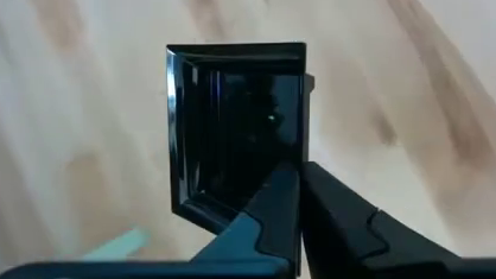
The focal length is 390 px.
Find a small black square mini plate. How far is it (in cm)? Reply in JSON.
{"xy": [236, 83], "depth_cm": 13.9}
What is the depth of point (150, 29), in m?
0.296
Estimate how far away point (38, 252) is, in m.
0.352
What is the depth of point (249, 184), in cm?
14.6
